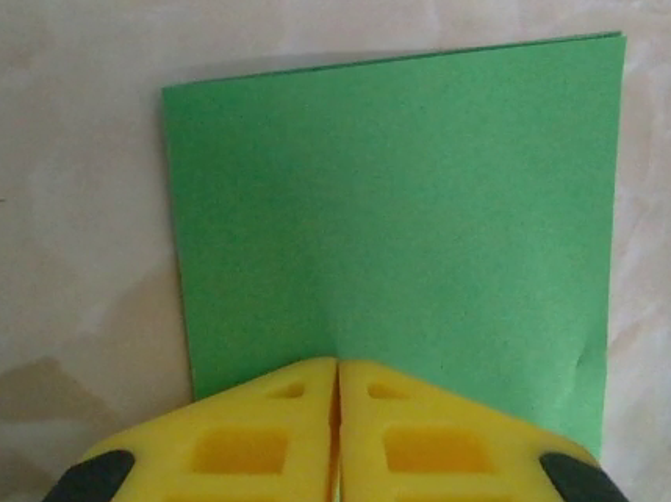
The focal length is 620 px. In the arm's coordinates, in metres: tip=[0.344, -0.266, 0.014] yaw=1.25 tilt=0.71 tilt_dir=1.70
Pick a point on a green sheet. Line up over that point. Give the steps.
Green sheet: pixel (404, 213)
Going straight down, the gripper lands at: (331, 387)
Gap right in the image ≈ 0.013 m
Gap up in the image ≈ 0.027 m
Image right, in the arm's axes = (cos(yaw), sin(yaw)) = (cos(1.25), sin(1.25)) = (0.315, 0.949)
Image up, in the arm's axes = (-sin(yaw), cos(yaw)) = (-0.949, 0.315)
Move = gap right · image right + gap up · image up = 0.013 · (0.315, 0.949) + 0.027 · (-0.949, 0.315) = (-0.022, 0.021) m
Goal = tip + move = (0.344, -0.266) + (-0.022, 0.021) = (0.322, -0.245) m
Distance to move = √((-0.022)² + 0.021²) = 0.030 m
Lined up already (within 0.02 m)? 0.030 ≥ 0.02, so no
